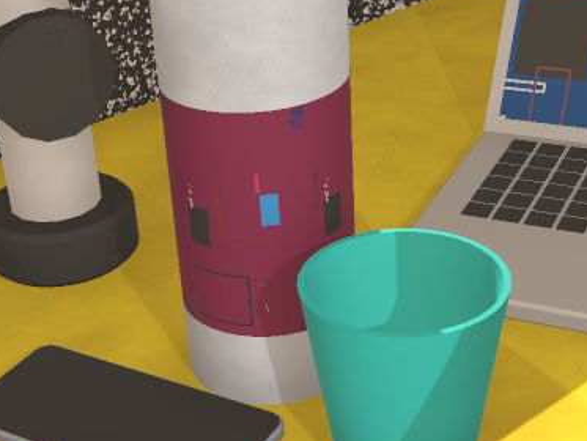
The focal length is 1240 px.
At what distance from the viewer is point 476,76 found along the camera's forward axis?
38.13 inches

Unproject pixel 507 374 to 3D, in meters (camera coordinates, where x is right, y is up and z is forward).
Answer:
(0.107, -0.077, 0.619)

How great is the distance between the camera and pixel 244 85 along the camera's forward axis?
528 mm

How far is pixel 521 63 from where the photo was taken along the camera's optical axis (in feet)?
2.763

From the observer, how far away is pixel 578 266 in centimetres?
68.4

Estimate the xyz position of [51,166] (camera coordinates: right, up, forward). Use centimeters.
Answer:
(-13.7, 3.1, 69.9)

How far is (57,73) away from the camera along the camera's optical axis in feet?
2.187

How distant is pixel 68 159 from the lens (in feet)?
2.306

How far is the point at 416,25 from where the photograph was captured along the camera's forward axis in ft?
3.535

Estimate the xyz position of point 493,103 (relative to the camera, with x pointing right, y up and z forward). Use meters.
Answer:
(0.135, 0.079, 0.849)

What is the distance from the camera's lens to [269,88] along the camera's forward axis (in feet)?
1.737

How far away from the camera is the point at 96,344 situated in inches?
26.07
